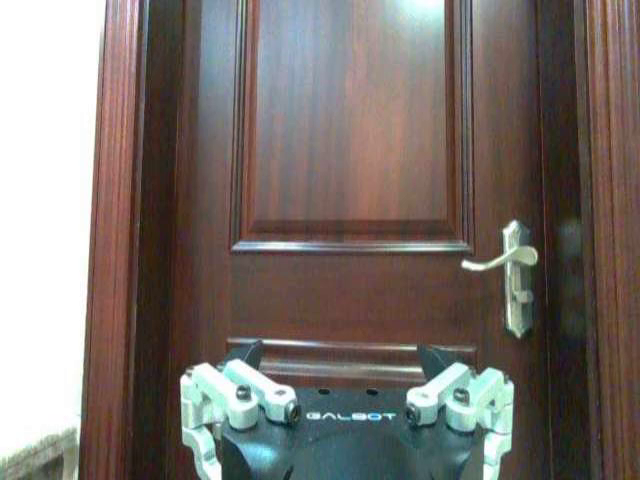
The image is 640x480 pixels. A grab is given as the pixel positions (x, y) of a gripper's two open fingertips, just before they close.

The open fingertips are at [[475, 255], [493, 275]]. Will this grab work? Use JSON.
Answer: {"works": true}

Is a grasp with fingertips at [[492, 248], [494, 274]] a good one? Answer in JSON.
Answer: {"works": true}

